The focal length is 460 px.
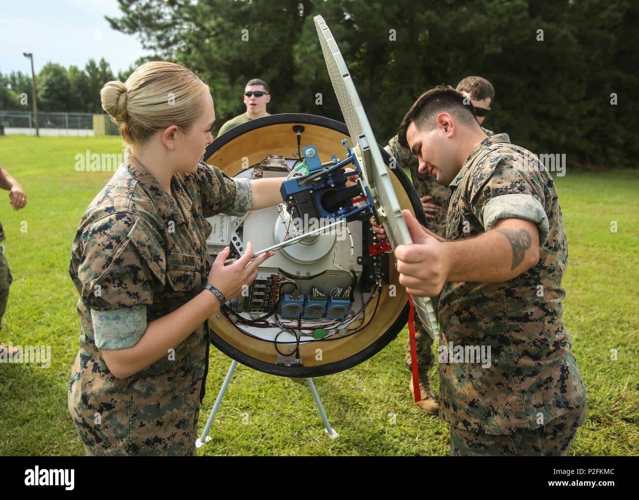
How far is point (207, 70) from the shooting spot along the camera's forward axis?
693 inches

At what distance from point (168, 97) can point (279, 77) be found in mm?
17977

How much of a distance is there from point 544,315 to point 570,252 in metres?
6.79

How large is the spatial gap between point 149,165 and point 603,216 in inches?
441

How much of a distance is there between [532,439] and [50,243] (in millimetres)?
7886

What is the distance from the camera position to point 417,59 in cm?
2008

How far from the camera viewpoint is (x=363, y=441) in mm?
3486

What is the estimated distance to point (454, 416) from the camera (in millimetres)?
2057

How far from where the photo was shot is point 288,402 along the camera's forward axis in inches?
154

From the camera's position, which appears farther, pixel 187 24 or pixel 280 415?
pixel 187 24

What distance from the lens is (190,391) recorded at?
194 cm

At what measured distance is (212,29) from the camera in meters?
17.9

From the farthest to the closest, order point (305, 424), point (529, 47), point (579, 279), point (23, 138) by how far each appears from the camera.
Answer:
point (23, 138) > point (529, 47) > point (579, 279) > point (305, 424)

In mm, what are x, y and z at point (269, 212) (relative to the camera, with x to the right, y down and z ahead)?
(-313, -237, 2871)

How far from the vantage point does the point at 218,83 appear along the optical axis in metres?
17.2

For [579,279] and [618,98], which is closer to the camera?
[579,279]

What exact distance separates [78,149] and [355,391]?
25002 millimetres

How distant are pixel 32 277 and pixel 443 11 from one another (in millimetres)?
18428

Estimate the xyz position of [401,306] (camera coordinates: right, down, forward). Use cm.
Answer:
(46, 31, 256)

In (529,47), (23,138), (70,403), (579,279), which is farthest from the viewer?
(23,138)

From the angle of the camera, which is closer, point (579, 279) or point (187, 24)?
point (579, 279)

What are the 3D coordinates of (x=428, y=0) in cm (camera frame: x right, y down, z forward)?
(454, -1034, 1902)

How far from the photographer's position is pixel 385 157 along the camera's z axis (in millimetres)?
2293
